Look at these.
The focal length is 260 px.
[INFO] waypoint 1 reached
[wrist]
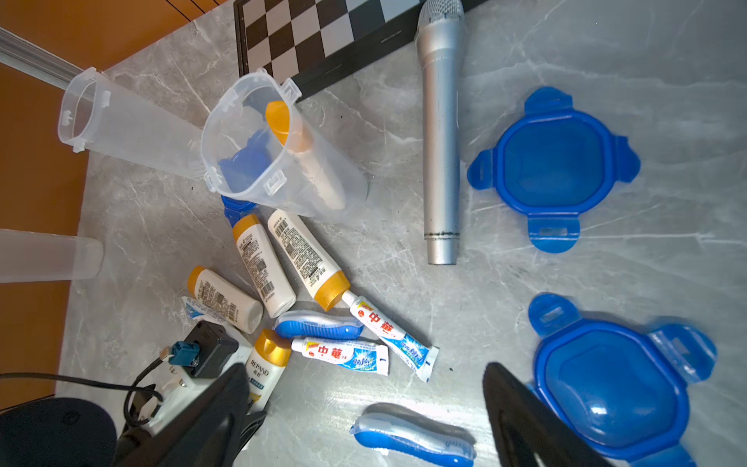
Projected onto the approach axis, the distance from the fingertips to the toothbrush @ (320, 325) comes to 13.8 cm.
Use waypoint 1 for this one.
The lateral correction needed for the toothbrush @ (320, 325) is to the left.
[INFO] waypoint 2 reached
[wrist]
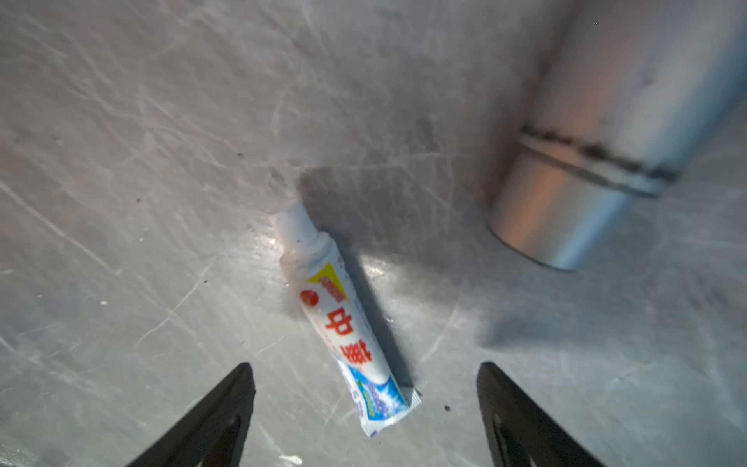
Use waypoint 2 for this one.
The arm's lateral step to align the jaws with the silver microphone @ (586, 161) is 4.4 cm to the right.
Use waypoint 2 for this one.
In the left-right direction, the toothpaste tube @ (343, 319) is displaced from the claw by 0.8 cm to the left.
